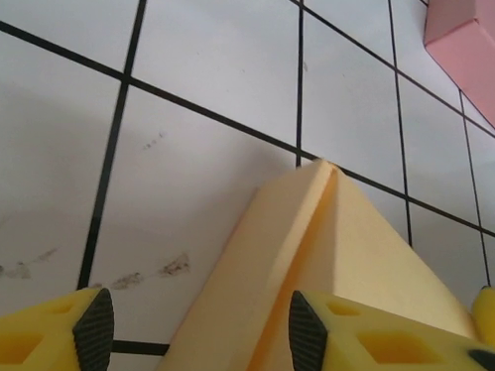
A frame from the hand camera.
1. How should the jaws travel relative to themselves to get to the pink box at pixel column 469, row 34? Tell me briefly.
Go 8 in right, 1 in up and 10 in forward.
